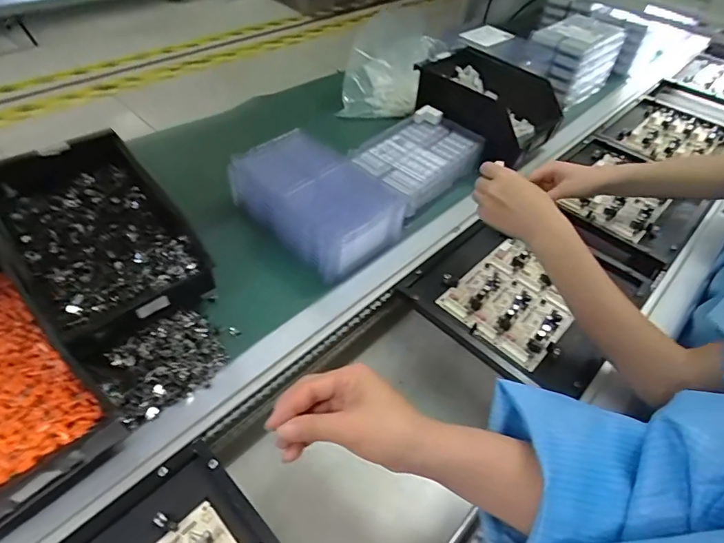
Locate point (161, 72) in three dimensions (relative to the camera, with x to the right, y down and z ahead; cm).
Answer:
(-100.8, -99.9, 216.7)

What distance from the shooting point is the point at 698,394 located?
33.1 centimetres

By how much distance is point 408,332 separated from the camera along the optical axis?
59.3cm

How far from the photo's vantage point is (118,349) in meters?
0.436

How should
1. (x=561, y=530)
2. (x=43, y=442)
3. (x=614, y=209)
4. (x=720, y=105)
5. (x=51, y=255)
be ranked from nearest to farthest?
(x=561, y=530) < (x=43, y=442) < (x=51, y=255) < (x=614, y=209) < (x=720, y=105)

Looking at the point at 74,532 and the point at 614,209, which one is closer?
the point at 74,532

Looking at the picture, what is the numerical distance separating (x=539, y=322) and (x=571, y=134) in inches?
16.52

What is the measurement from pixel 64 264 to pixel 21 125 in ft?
5.886

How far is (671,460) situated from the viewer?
11.47 inches

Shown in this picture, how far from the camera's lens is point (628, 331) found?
0.435m

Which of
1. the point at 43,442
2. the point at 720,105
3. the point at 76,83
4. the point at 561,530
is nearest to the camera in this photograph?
the point at 561,530

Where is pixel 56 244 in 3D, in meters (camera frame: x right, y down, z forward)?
(-0.333, -0.029, 0.471)

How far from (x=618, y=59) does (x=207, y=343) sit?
3.028 feet

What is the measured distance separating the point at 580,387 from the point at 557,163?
0.278m

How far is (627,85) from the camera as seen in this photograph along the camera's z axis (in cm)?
87.8

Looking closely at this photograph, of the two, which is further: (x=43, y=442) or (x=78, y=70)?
(x=78, y=70)

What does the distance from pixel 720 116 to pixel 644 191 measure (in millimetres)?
517

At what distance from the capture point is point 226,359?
1.514 feet

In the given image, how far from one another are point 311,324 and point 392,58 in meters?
0.536

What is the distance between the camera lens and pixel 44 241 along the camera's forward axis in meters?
0.465

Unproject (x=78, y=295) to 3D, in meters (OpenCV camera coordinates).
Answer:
(-0.293, 0.025, 0.444)

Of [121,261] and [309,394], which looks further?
[121,261]

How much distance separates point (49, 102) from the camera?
1.829 meters
